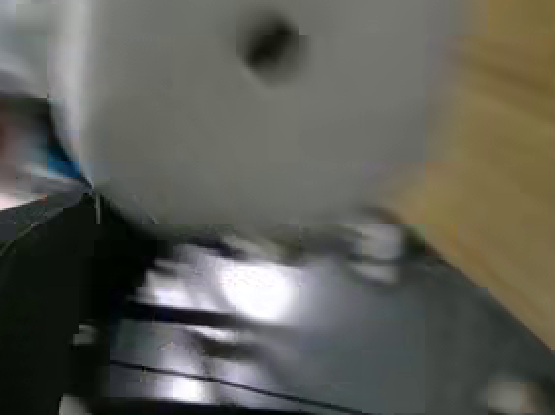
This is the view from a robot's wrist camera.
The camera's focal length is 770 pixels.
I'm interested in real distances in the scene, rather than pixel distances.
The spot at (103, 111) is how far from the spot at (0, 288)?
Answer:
1.1 inches
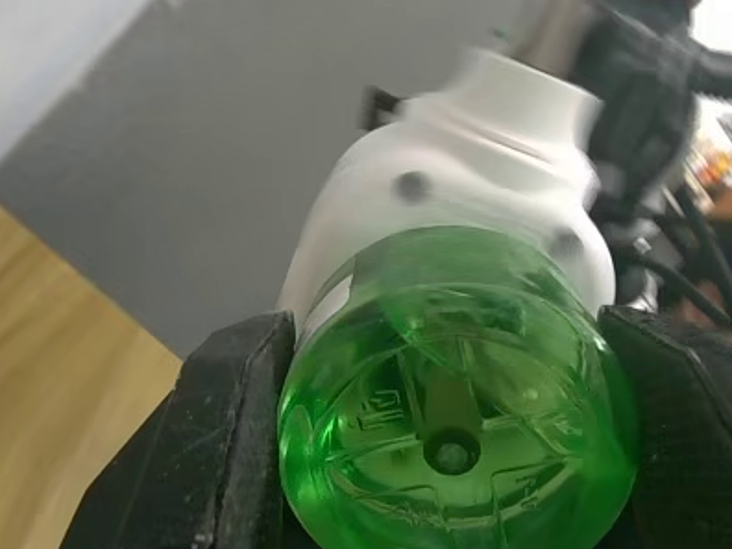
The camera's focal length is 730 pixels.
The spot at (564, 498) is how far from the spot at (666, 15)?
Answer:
5.9 inches
